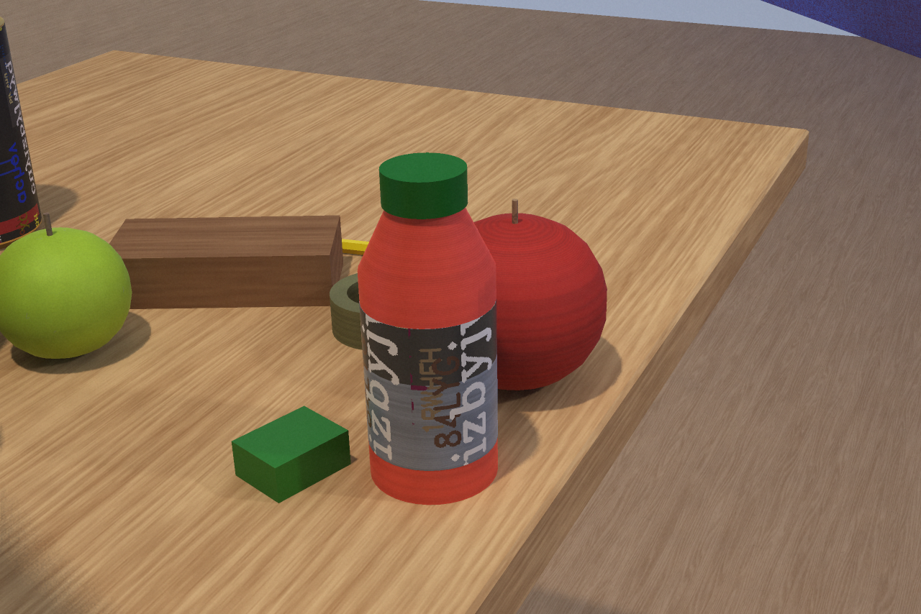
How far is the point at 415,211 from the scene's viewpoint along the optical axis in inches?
15.70

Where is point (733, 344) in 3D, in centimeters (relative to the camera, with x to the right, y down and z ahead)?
(54.2, 7.4, 238.2)

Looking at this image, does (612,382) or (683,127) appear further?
(683,127)

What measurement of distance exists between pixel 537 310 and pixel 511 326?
12 millimetres

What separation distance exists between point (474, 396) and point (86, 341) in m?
0.199

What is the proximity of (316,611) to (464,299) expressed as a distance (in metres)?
0.113

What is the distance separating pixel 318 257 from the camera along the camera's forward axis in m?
0.578

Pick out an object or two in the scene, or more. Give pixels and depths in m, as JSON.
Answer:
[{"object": "block", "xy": [291, 454], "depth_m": 0.444}]

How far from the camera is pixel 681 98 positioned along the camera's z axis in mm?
3897

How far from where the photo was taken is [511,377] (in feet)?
1.595

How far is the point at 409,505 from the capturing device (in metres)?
0.439

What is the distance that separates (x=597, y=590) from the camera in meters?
1.723

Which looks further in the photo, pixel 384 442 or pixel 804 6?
pixel 804 6

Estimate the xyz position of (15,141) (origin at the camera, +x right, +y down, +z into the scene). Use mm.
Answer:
(-241, -90, 651)

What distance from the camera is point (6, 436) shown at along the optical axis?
1.601ft

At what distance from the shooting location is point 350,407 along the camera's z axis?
0.503m

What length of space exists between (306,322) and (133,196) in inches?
8.47

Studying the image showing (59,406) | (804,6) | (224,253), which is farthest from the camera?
(804,6)
